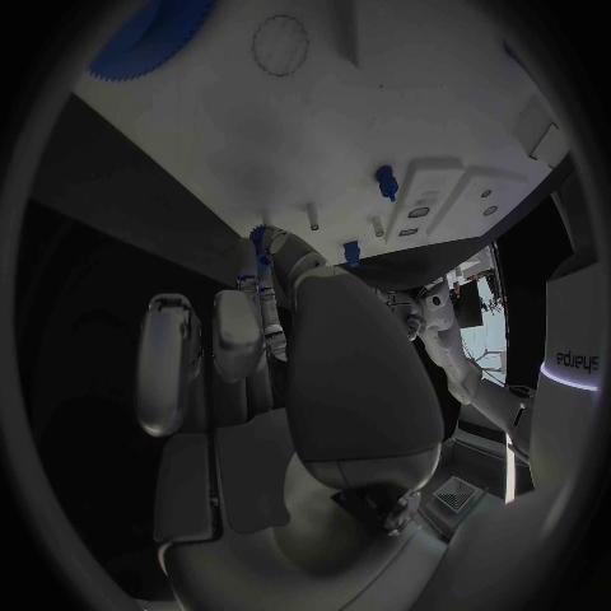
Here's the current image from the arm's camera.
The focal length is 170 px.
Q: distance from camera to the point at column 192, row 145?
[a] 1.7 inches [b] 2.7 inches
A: b
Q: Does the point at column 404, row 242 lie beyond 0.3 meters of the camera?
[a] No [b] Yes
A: a
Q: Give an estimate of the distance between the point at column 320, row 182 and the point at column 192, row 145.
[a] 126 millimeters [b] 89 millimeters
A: b
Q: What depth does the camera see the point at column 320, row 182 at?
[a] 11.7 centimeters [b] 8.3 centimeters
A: a
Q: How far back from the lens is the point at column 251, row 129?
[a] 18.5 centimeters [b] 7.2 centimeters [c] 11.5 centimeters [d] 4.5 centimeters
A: b
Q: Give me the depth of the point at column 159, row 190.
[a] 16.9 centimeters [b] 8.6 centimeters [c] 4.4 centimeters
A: b
